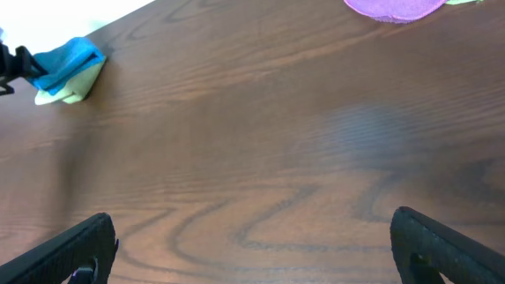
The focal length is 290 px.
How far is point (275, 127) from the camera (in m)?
0.373
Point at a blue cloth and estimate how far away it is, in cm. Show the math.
Pixel: (75, 56)
Endpoints: (32, 83), (91, 42)
Apparent size = √((91 − 32)² + (83 − 42)²) = 72 px
Physical size ≈ 14.8 cm
Depth = focal length × physical size ÷ apparent size = 290 × 14.8 ÷ 72 = 59.6 cm
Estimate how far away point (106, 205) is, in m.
0.445
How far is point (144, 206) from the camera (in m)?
0.410
